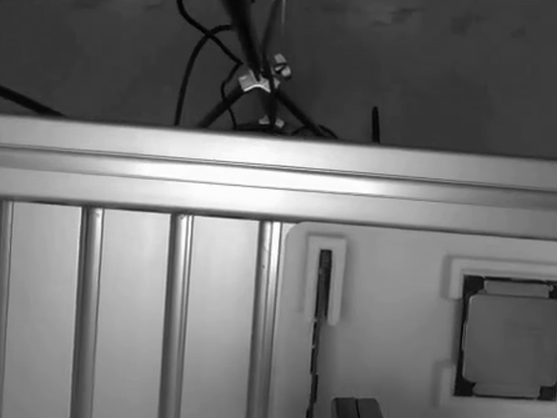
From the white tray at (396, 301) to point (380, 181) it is 55 mm.
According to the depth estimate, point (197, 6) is 1098 mm from the camera.
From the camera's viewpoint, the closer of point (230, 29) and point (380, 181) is point (380, 181).
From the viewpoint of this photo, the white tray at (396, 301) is 212 mm away.
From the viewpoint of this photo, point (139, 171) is 227 mm away.
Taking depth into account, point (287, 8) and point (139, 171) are 969 mm apart.
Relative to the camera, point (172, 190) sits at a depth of 224 mm.
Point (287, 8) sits 1095 mm from the camera.
